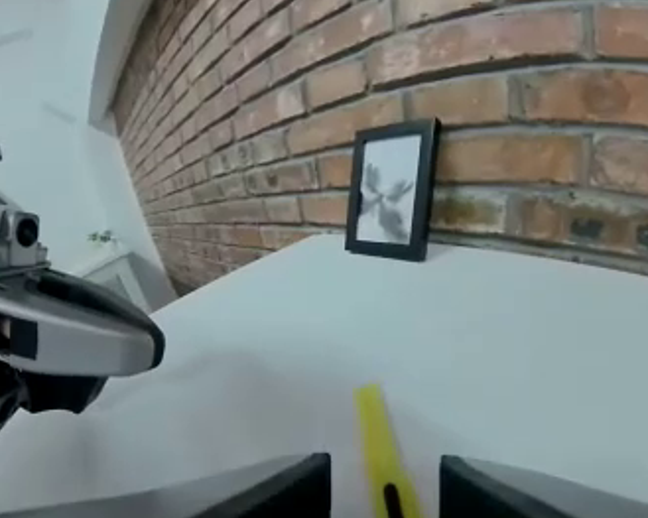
**What is the depth value of the knife at x=383, y=457? Report lengths in millimeters. Format: JSON**
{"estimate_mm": 113}

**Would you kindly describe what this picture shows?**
A robot gripper is over a white surface with a yellow object that has a black part on it, and a black-framed picture of a plant-like design stands by a brick wall.

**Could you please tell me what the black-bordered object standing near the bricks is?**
A picture frame

**Answer this for the image: the spot at x=375, y=158 closer to the camera than the spot at x=552, y=316? Format: JSON**
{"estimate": false}

**How far is the spot at x=518, y=457 from me, looking through this camera? Report lengths in millimeters. Format: JSON**
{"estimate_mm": 91}

**Please report the distance between the lens and the spot at x=355, y=91. Report lengths in millimeters. Format: JSON**
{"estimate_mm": 366}

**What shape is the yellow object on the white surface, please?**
It is long, narrow and straight.

